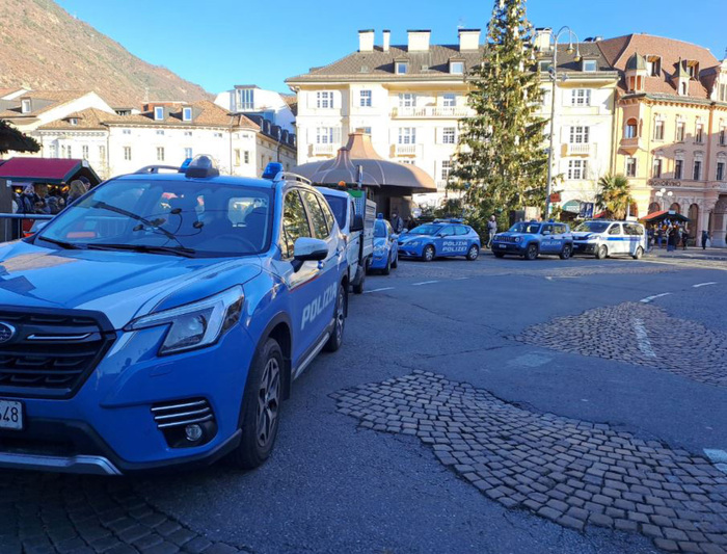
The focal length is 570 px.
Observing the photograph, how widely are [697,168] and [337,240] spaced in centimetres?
5983

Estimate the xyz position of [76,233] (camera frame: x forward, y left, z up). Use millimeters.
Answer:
(4066, 2045, 311)

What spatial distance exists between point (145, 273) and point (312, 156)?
52.3 meters

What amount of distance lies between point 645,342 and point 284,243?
19.5 feet

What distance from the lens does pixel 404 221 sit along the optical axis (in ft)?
138

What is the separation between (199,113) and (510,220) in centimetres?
3874

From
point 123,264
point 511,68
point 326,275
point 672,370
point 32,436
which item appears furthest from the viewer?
point 511,68

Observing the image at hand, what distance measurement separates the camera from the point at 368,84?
52125mm

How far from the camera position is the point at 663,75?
55.9 metres

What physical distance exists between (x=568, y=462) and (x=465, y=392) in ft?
4.98

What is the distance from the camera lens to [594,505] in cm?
327

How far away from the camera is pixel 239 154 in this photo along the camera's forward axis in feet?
194

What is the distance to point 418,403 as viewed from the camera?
488 cm

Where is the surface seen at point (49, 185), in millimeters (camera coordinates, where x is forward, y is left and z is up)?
(20328, 11182, 3253)

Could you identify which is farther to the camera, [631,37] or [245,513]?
[631,37]

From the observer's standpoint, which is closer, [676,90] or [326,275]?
[326,275]

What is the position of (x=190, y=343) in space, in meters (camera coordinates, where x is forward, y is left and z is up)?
(2.80, 0.85, -0.33)

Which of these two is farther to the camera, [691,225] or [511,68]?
[691,225]

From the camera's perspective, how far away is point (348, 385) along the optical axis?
5348mm

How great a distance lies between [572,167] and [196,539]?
5474cm

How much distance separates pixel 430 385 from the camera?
5.46 m

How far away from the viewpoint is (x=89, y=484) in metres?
3.24

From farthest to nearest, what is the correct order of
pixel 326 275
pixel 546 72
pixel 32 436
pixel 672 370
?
pixel 546 72
pixel 672 370
pixel 326 275
pixel 32 436
